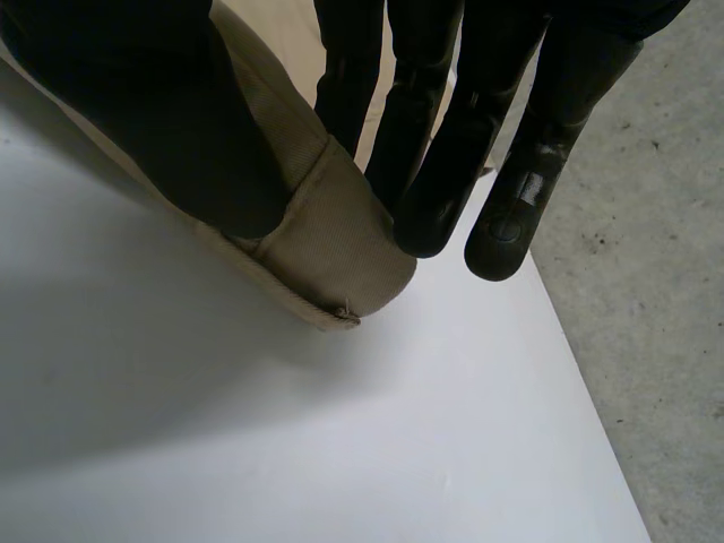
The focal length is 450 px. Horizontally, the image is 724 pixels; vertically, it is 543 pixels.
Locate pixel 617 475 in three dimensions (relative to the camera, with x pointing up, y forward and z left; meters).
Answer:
(-0.209, 0.443, -0.260)

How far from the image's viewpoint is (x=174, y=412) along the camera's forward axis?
115mm

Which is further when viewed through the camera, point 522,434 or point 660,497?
point 660,497

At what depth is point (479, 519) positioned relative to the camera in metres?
0.21

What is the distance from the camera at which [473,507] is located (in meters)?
0.21

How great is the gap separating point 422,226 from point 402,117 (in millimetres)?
44

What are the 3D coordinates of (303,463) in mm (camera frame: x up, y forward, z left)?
(-62, 141, 17)

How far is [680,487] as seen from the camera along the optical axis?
1.417ft

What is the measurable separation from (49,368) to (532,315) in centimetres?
43.6

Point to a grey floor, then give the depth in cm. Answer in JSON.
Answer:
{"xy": [668, 284], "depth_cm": 46.0}

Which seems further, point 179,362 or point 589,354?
point 589,354

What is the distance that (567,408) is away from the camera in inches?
16.30

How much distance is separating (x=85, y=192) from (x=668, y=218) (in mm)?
532

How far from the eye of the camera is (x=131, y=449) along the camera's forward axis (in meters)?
0.10

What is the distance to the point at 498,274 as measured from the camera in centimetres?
12.1

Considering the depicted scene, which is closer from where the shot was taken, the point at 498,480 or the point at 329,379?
the point at 329,379

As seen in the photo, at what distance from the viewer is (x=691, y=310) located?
0.45m

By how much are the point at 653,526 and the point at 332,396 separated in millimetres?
460
